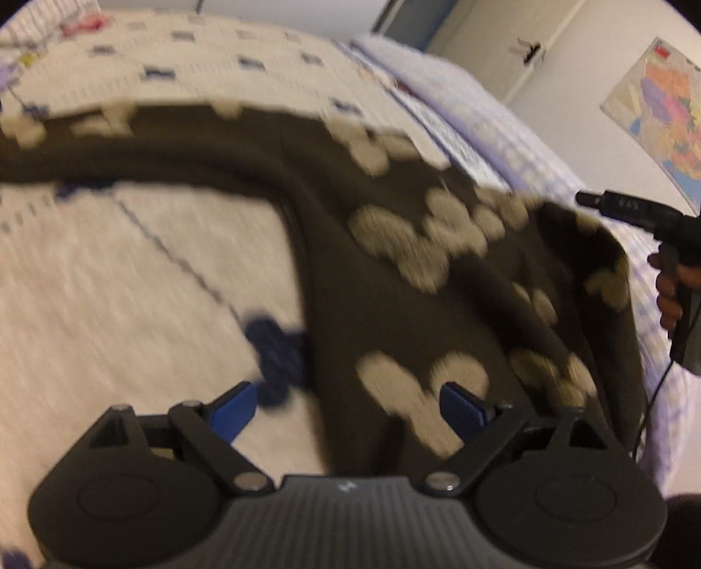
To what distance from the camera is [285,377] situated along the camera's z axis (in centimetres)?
17.3

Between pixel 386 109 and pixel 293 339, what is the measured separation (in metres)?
0.547

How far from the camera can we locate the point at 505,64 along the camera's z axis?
1.439 meters

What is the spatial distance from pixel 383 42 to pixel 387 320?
3.973 ft

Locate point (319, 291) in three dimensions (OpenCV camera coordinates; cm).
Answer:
(-1.7, -1.0, 19.8)

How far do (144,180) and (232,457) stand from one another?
0.220m

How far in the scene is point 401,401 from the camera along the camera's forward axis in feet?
0.588

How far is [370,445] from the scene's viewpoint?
0.158m

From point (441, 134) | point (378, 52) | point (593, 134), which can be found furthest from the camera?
point (593, 134)

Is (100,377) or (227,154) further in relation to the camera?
(227,154)

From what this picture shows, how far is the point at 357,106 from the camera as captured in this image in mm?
493

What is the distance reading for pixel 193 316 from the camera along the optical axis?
164mm

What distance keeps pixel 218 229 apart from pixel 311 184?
9.0 cm

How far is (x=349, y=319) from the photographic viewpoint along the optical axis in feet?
0.646

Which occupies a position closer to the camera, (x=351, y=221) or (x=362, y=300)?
(x=362, y=300)

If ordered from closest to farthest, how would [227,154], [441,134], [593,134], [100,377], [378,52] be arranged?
[100,377] < [227,154] < [441,134] < [378,52] < [593,134]

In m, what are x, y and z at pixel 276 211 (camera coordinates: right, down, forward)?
(-0.054, -0.075, 0.239)

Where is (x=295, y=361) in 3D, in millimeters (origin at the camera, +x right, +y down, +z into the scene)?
(-29, 29, 180)

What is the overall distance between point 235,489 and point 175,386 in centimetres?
10.3

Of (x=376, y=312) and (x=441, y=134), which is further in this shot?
(x=441, y=134)

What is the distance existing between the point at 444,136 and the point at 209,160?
55.0 cm

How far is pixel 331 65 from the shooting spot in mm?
625

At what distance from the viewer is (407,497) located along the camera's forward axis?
0.055m
